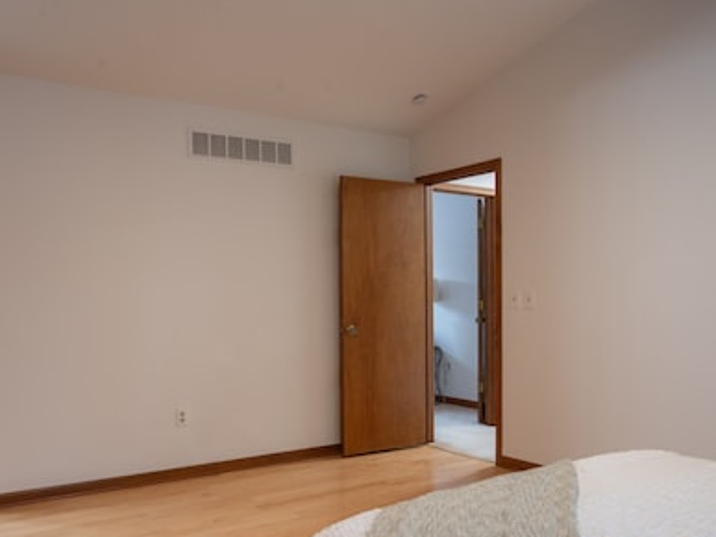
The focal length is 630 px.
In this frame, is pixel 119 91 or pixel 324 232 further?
pixel 324 232

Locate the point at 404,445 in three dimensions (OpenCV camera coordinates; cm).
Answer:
(35, 133, 470)

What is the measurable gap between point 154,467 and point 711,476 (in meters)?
3.14

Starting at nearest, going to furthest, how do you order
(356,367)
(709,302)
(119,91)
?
(709,302), (119,91), (356,367)

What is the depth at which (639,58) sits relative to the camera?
347 centimetres

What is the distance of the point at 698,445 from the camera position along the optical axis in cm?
314

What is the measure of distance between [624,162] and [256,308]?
7.90 feet

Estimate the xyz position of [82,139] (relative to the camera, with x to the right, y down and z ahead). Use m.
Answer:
(-1.61, -0.74, 3.68)

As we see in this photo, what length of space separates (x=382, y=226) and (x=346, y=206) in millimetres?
325

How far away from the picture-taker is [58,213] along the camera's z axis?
3571mm

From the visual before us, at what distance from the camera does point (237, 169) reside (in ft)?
13.9

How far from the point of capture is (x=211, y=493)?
3597mm

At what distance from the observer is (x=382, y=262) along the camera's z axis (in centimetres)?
466

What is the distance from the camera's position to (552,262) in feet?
12.7

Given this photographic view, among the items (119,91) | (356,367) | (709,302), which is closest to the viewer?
(709,302)

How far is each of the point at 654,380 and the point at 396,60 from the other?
92.9 inches

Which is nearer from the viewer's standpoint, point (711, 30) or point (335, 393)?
point (711, 30)

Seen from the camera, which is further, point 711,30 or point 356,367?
point 356,367

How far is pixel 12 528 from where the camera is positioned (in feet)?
9.88

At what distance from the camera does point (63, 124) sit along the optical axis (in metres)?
3.62

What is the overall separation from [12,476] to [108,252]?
1360 mm

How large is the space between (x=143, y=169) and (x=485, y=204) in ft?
10.0

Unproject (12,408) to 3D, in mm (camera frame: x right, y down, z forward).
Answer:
(-1911, 771, 3376)
